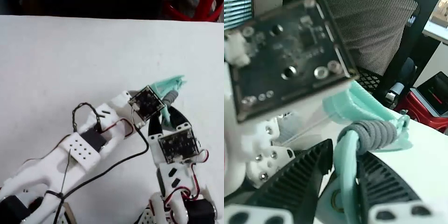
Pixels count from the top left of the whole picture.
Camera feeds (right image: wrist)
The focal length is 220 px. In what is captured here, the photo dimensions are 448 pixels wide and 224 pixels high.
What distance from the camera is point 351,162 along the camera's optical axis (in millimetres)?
108

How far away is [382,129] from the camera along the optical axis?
0.432ft

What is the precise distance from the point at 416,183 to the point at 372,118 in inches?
11.50

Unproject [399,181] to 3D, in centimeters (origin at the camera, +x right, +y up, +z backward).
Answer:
(2.7, -3.0, -9.2)

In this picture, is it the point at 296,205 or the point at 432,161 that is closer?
the point at 296,205

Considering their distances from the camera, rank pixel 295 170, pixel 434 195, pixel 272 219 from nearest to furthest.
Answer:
pixel 272 219 → pixel 295 170 → pixel 434 195

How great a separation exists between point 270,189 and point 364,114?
0.077m

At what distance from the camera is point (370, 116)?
0.147m

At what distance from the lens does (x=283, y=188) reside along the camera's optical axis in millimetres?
91

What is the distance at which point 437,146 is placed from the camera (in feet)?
1.590

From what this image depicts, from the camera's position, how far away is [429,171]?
0.416 metres

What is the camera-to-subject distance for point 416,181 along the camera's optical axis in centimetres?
38.8

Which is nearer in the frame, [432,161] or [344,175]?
[344,175]

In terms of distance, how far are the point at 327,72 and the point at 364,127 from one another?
39 millimetres

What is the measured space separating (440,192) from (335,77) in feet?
1.234

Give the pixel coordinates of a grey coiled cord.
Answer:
[368, 133]

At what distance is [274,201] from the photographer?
0.083m

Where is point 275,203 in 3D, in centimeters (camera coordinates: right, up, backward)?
(-2.2, -3.4, -8.3)
